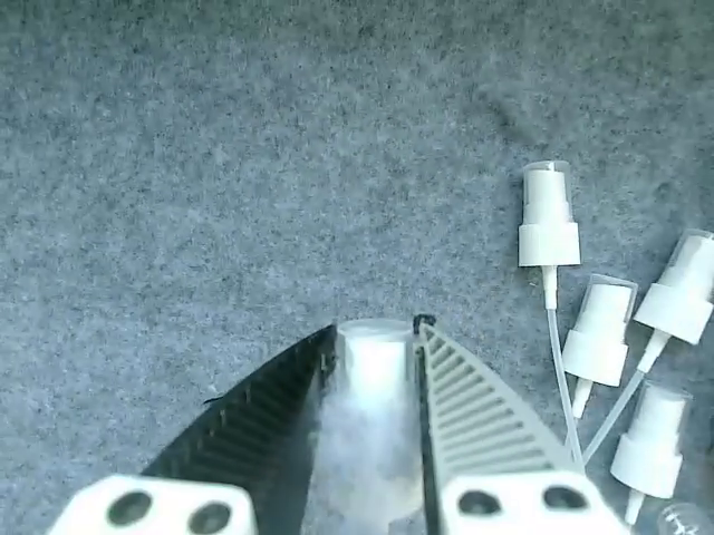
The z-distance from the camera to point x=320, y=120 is 21.8 centimetres.
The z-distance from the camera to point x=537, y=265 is 19.5 centimetres.
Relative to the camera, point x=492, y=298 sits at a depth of 21.5 centimetres.
